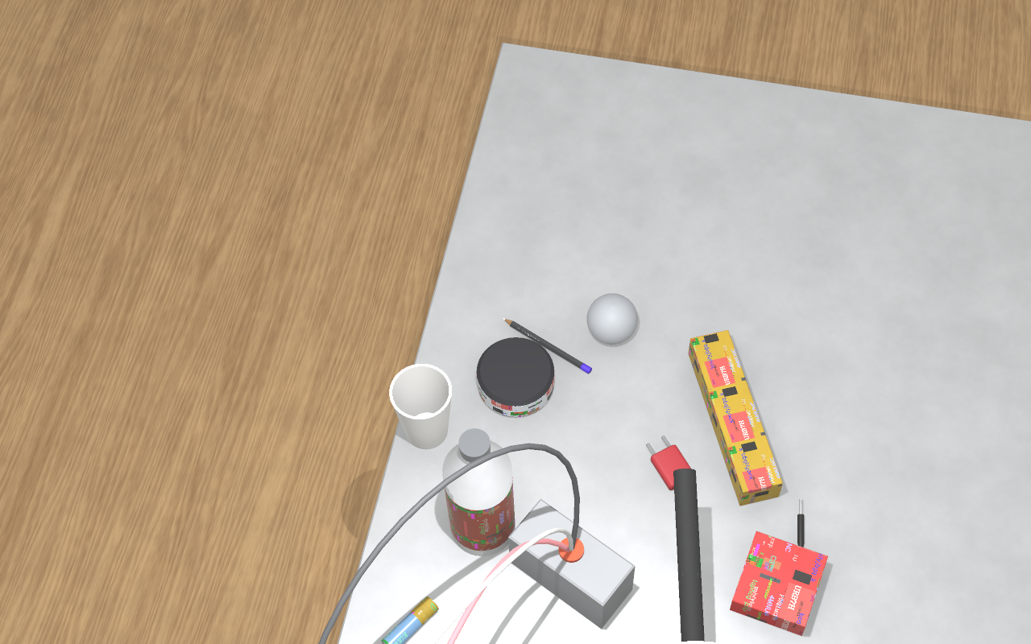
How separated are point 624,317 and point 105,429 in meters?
1.155

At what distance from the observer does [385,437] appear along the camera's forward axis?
2.551m

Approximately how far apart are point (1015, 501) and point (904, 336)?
8.75 inches

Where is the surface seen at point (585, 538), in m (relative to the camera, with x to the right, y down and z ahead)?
(0.071, 0.216, 1.589)

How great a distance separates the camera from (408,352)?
103.45 inches

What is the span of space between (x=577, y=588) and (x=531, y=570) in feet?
0.241

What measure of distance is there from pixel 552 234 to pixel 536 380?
0.706 feet

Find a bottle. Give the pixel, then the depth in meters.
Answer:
(479, 496), 1.532 meters

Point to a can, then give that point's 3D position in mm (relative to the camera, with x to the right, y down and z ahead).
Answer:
(515, 377), at (0, 60, 1723)

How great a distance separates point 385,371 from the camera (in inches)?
102.80

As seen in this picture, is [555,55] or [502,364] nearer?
[502,364]

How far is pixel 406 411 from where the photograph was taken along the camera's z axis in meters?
1.713

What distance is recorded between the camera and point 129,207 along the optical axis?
2787 millimetres

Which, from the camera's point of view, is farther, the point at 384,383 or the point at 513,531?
the point at 384,383

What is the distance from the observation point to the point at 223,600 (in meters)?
2.418

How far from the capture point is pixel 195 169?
2825 millimetres

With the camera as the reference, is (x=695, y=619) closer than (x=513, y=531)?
Yes

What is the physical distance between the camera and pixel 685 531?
152.3cm

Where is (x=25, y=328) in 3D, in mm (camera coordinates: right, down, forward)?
(-823, 10, 2668)
